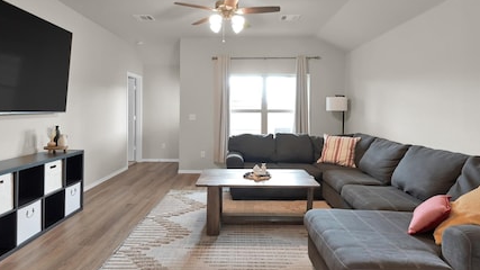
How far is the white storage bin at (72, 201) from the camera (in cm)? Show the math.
Opposite edges: (80, 181), (65, 216)
Physical span ≈ 44.1 cm
Span in the image = sqrt((80 - 65)^2 + (216 - 181)^2) = 38 px
Focal length ≈ 330 px
Distance = focal length * physical span / span in the image = 330 * 44.1 / 38 = 383.0 cm
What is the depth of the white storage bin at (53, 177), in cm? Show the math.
Opposite edges: (53, 161), (53, 192)
Physical span ≈ 32.3 cm
Span in the image = 192 - 161 = 31 px
Distance = focal length * physical span / span in the image = 330 * 32.3 / 31 = 343.8 cm
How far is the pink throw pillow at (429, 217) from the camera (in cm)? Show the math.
Opposite edges: (407, 231), (450, 199)
Physical span ≈ 34.4 cm
Span in the image = sqrt((450 - 407)^2 + (231 - 199)^2) = 54 px
Distance = focal length * physical span / span in the image = 330 * 34.4 / 54 = 210.2 cm
